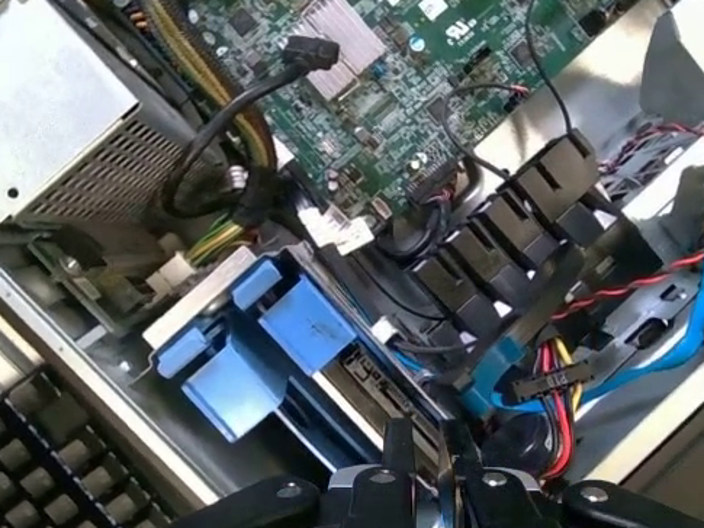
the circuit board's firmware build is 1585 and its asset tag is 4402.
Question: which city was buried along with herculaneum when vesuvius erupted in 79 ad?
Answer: pompeii was buried in that eruption too.

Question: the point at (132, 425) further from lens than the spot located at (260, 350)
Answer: No.

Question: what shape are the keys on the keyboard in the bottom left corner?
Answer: they're roughly square.

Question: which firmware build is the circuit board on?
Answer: it's on firmware build 1585.

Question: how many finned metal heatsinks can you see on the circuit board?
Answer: there's one finned heatsink on the board.

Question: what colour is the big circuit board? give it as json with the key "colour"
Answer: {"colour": "green"}

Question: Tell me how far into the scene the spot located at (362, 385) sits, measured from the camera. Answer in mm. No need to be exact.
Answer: 197

